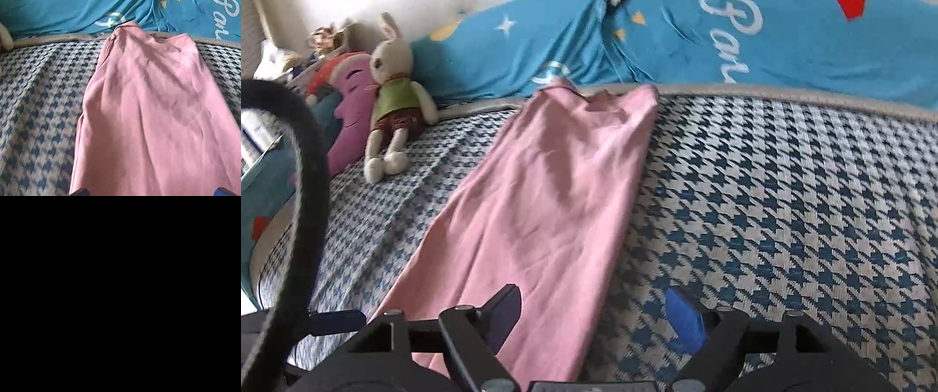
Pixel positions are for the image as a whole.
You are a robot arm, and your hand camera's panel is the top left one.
how far away is the blue-and-white houndstooth bed cover at pixel (8, 127) from the camera in this shot
(Unit: m) A rough figure will do.
=> 0.26 meters.
how far away is pixel (222, 87) from the camera in this shot
(Unit: m) A rough figure will do.
=> 0.33 meters.
how far away is the bright blue printed quilt at pixel (235, 3) from the camera in this shot
(Unit: m) A rough figure will do.
=> 0.45 meters.
